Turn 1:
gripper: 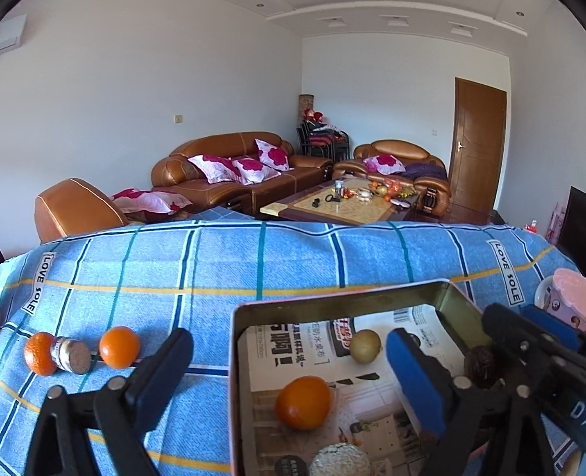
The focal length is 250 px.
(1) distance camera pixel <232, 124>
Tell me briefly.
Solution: Maybe 291.8 centimeters.
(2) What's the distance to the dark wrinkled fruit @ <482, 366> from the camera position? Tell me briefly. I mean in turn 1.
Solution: Roughly 12.4 centimeters from the viewpoint.
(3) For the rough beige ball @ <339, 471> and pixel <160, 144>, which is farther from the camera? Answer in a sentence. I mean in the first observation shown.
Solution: Pixel <160, 144>, it's more distant.
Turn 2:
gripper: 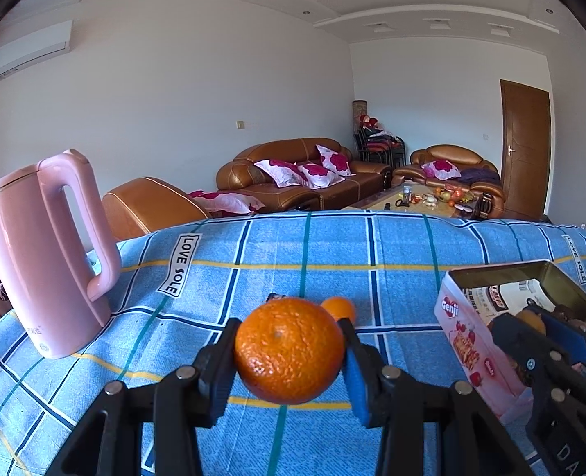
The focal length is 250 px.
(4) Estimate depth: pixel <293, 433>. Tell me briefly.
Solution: 12.9 centimeters from the camera.
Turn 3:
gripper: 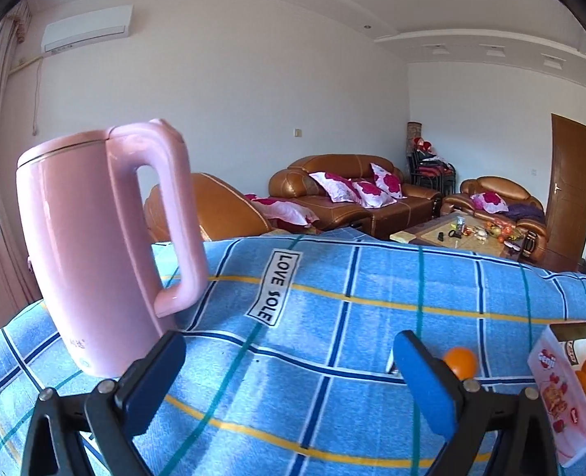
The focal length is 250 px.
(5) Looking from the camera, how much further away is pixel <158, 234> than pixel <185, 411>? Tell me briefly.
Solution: By about 124.5 centimeters.
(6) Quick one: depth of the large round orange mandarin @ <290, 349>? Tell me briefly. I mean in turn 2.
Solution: Somewhere near 8.2 centimeters.
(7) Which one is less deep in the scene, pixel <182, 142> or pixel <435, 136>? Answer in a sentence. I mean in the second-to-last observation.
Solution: Pixel <182, 142> is nearer.
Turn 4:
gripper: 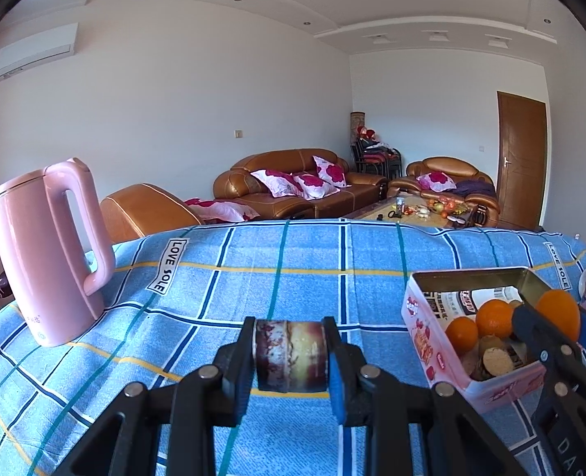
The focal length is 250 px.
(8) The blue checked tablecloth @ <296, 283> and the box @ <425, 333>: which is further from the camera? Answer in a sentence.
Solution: My answer is the blue checked tablecloth.
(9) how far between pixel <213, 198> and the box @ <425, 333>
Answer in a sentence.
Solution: The distance is about 255.7 centimeters.
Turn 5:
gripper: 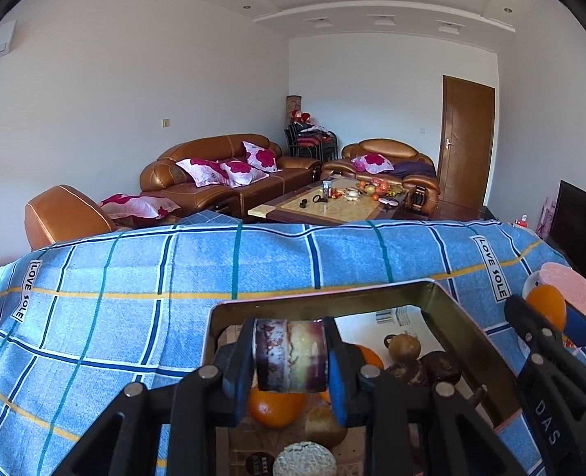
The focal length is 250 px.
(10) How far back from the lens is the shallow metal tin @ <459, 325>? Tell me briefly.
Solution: Somewhere near 16.7 centimeters.
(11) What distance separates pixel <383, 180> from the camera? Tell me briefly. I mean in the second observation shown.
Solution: Close to 311.3 centimeters.
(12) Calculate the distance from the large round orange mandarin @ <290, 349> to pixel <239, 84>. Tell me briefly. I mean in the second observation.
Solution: 294.1 centimeters or so.
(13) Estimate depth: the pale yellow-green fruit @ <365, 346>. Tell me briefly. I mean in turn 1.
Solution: Somewhere near 17.3 centimeters.
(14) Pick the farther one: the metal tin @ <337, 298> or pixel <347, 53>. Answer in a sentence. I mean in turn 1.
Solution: Pixel <347, 53>, it's more distant.
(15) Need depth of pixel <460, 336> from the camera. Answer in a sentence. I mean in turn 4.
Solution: That's 17.2 centimeters.
